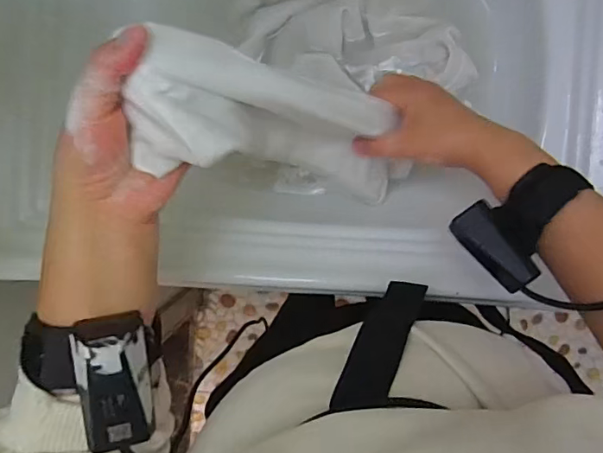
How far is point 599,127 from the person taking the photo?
1.387 feet

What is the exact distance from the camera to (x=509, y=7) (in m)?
0.456

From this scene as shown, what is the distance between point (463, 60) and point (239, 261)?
12.18 inches

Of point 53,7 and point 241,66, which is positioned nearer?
point 241,66

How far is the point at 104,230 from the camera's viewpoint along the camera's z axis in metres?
0.289

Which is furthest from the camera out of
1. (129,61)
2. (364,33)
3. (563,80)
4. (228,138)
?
(364,33)

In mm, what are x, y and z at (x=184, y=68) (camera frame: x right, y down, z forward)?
(-70, -96, 297)

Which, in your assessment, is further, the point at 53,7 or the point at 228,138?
the point at 53,7

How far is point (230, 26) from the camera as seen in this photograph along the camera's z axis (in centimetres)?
52.4

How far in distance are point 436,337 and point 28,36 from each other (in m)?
0.439

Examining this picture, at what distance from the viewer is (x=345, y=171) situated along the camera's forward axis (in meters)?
0.448

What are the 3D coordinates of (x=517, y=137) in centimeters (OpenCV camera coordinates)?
(17.2, -7.0, 36.3)

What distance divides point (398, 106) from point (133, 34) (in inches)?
8.46

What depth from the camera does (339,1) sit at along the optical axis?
495mm

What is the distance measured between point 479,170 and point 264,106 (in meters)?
0.172

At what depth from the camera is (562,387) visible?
32.7 cm

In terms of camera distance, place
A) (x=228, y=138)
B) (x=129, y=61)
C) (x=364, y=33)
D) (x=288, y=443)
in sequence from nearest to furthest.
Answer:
(x=288, y=443) → (x=129, y=61) → (x=228, y=138) → (x=364, y=33)

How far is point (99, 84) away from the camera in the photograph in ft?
0.862

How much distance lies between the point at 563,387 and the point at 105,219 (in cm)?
31.9

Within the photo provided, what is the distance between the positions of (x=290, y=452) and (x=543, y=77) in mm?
410

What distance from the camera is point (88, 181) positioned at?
0.279 m

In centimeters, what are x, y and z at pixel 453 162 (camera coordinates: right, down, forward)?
(12.4, -5.2, 37.7)

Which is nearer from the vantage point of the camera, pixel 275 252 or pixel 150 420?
pixel 150 420
